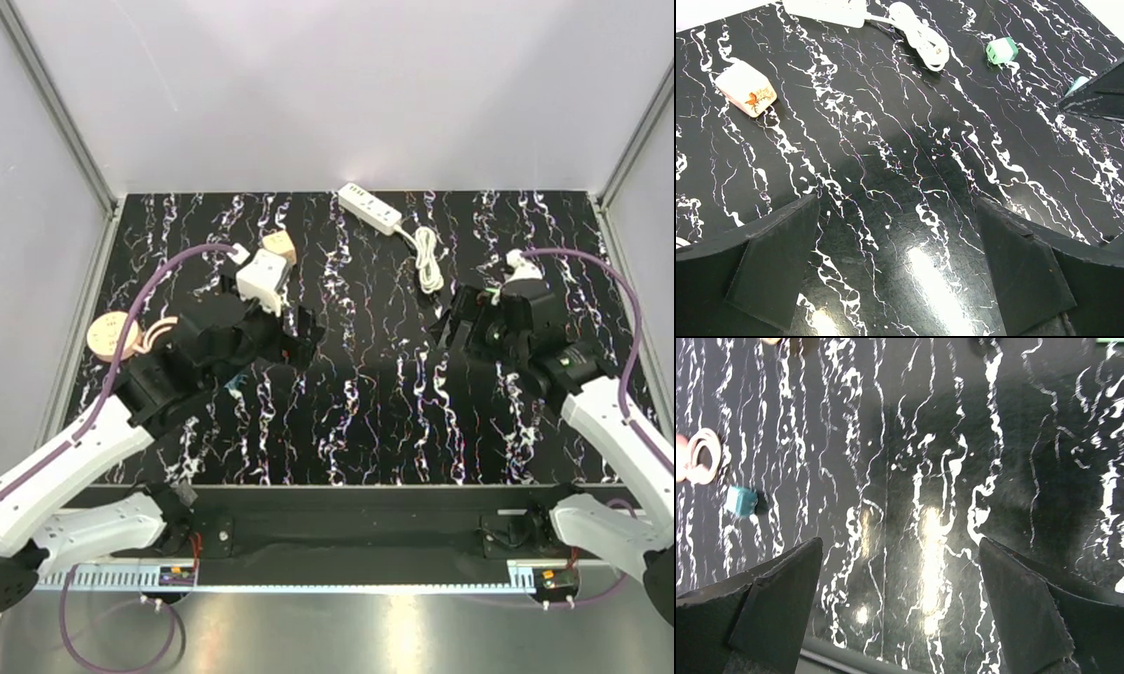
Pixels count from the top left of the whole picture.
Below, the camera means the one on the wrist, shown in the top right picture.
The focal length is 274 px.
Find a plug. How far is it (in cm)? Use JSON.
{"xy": [1001, 51], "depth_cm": 50.7}
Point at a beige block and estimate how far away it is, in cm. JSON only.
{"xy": [747, 87], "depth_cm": 40.8}
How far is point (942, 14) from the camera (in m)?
0.566
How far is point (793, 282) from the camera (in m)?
0.118
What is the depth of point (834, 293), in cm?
37.0
